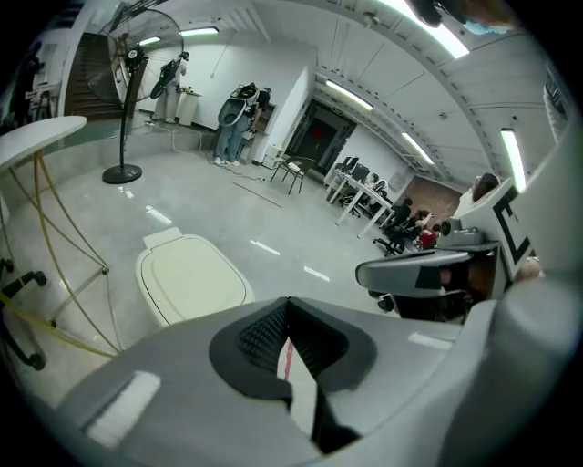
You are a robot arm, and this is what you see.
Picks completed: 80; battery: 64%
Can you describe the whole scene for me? The view looks over a grey gripper into a large room with a glossy grey floor, pale walls and long ceiling lights. A round table and a black standing fan are on the left, and a pale object with a flat rounded top is nearby. Further back someone stands near the wall, while people sit around desks on the right.
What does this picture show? It shows a fisheye view past your grey gripper into a bright indoor workspace with a shiny floor, desks and several people.
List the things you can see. I can see a black standing fan, a round white table, a pale lidded object on the floor, a chair, desks, people, ceiling lights and part of a gripper.
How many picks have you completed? 80 picks
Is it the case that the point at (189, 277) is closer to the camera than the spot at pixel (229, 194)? Yes.
